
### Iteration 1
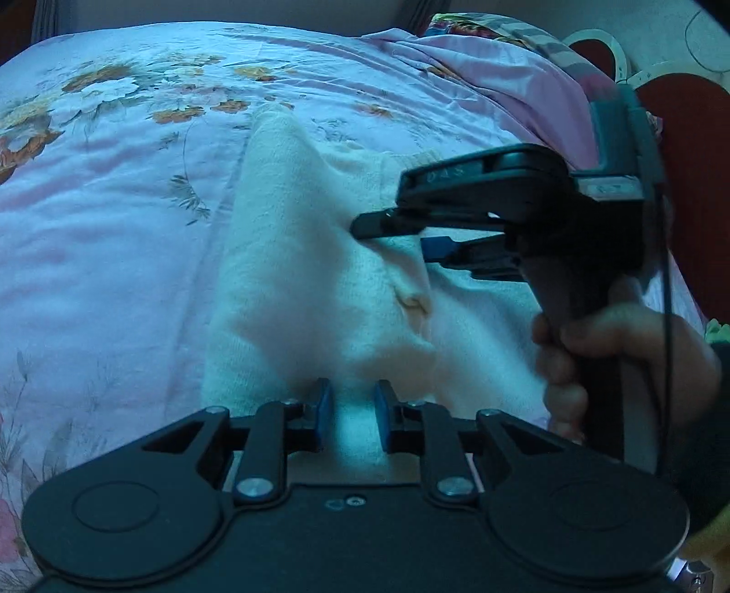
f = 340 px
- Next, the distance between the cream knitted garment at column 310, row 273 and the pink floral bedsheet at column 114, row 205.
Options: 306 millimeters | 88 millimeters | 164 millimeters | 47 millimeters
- 164 millimeters
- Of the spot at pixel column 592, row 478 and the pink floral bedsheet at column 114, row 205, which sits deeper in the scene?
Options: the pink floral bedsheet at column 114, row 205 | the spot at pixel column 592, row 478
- the pink floral bedsheet at column 114, row 205
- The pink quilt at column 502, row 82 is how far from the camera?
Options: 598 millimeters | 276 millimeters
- 598 millimeters
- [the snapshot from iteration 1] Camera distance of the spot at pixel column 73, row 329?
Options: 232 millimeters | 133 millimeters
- 133 millimeters
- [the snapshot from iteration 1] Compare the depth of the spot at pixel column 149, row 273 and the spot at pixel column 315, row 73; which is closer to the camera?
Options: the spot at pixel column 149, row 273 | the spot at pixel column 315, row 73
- the spot at pixel column 149, row 273

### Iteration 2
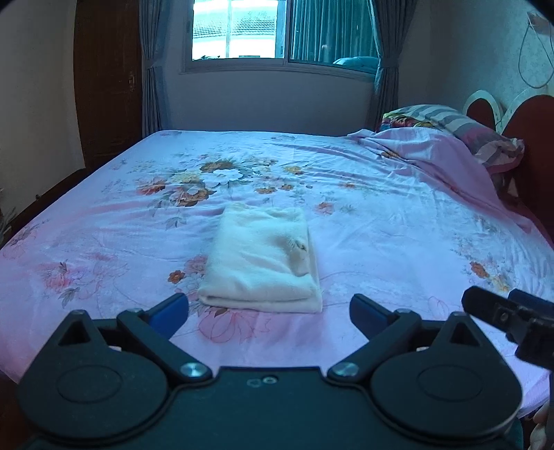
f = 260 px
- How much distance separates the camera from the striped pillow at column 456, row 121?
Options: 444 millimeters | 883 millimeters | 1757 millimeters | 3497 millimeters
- 883 millimeters
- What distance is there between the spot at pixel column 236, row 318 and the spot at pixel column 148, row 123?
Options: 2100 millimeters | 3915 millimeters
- 2100 millimeters
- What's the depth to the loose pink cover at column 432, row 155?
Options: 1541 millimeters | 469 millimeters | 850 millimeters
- 850 millimeters
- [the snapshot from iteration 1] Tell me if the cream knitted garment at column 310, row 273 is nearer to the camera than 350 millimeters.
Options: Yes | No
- Yes
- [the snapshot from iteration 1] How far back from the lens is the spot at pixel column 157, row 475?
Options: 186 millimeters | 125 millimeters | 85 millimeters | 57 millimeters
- 57 millimeters
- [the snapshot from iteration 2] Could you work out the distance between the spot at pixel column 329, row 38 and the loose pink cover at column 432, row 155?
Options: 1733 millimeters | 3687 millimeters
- 1733 millimeters
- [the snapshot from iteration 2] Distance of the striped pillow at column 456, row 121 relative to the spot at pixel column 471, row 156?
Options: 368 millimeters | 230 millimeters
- 230 millimeters
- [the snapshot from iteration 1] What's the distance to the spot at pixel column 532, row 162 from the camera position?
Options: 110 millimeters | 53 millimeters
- 110 millimeters
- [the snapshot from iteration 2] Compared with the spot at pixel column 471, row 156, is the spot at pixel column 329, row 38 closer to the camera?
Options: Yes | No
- No
